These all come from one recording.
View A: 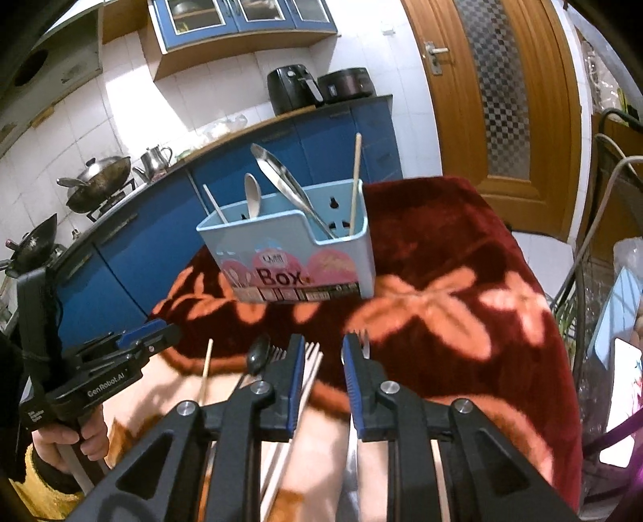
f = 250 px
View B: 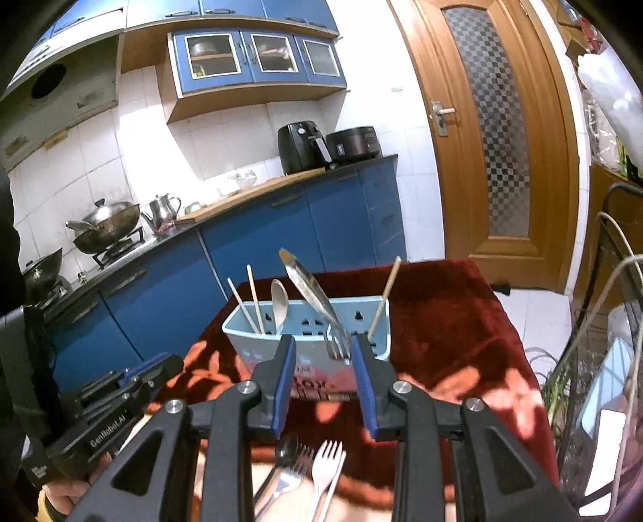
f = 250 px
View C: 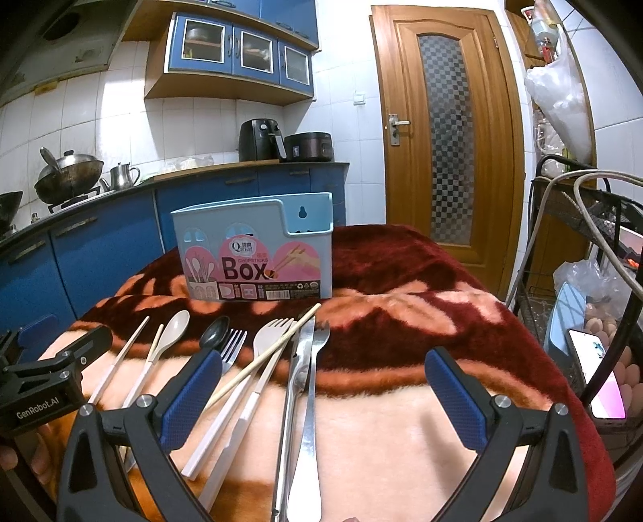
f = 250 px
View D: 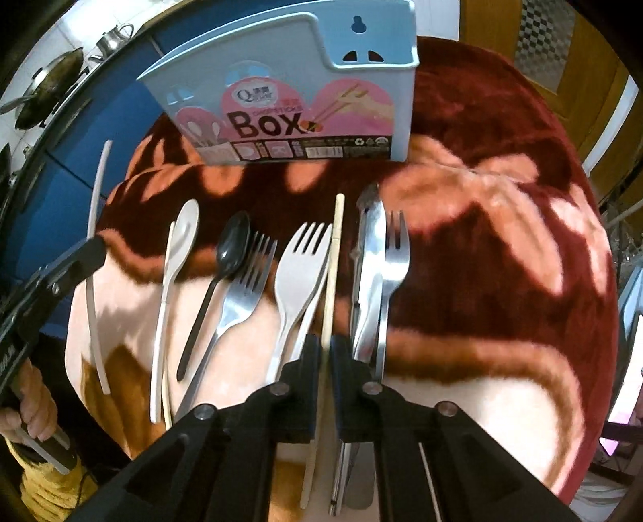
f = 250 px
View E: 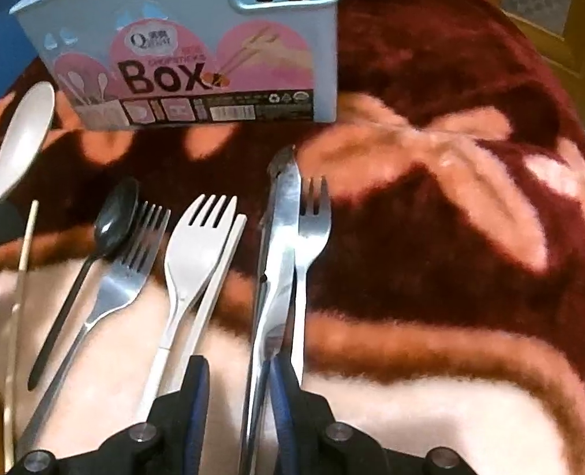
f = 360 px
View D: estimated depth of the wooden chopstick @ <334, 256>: 13.3 cm
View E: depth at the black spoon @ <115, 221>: 15.8 cm
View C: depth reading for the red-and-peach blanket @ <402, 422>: 12.1 cm
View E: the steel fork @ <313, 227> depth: 14.8 cm
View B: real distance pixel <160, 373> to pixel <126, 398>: 5.0 cm
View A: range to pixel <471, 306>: 20.3 cm
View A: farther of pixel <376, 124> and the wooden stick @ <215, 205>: Pixel <376, 124>
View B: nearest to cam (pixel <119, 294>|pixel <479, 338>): Pixel <479, 338>
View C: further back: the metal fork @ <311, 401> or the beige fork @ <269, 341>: The beige fork
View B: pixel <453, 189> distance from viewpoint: 106.6 cm
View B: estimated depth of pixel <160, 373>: 15.4 cm
